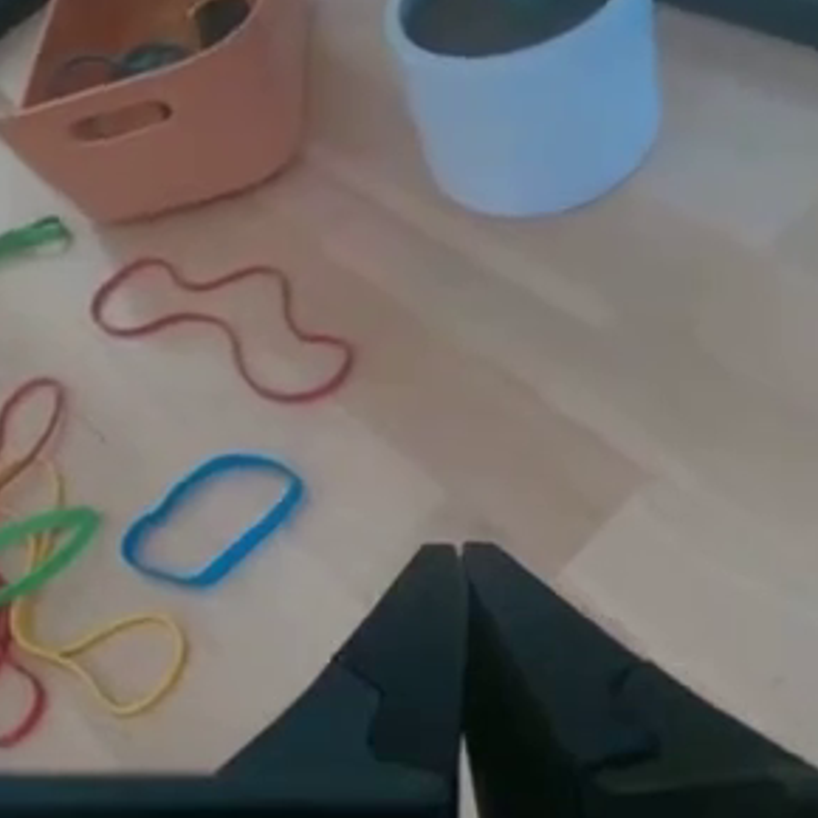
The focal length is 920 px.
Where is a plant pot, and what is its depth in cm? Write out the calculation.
Pixel: (534, 114)
Opposite edges: (406, 84), (659, 76)
Size in the image = √((659 − 406)² + (84 − 76)²) = 253 px
Actual size ≈ 9.6 cm
Depth = focal length × actual size ÷ size in the image = 920 × 9.6 ÷ 253 = 34.9 cm
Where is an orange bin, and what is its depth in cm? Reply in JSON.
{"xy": [145, 142], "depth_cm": 39.5}
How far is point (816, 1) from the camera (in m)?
0.36
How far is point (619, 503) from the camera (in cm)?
29.0
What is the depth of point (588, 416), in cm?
31.1
